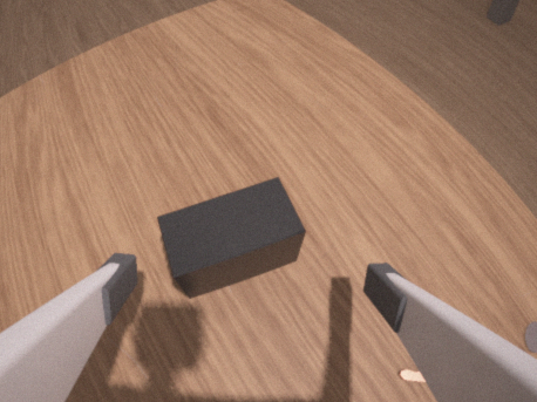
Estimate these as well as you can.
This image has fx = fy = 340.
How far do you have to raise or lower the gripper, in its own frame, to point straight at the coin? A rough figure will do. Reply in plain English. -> In the gripper frame, the vertical correction needed to align with the coin is 0.06 m down.
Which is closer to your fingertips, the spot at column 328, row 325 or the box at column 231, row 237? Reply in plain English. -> If you compare the spot at column 328, row 325 and the box, the one nearest the gripper jaws is the box.
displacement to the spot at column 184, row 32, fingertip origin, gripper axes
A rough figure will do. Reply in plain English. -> To land the fingertips on the spot at column 184, row 32, translate the gripper 0.06 m to the left, 0.17 m up and 0.21 m forward.
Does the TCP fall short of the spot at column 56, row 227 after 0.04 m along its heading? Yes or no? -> yes
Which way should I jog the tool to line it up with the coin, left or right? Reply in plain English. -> The lateral correction needed for the coin is to the right.
